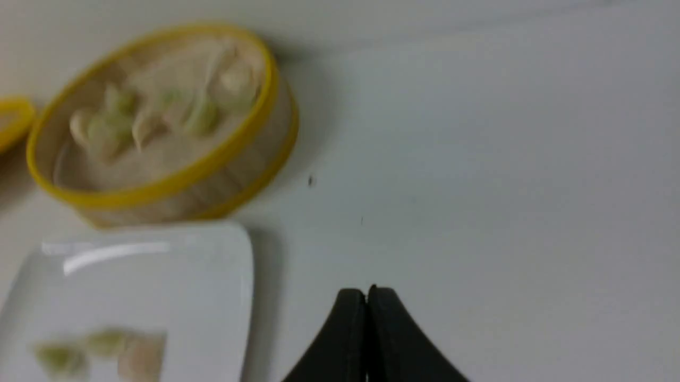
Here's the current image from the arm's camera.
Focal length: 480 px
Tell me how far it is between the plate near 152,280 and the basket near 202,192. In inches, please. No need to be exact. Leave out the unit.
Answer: 3
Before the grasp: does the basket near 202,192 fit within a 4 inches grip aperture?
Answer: no
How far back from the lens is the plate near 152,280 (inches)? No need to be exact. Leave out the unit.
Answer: 16
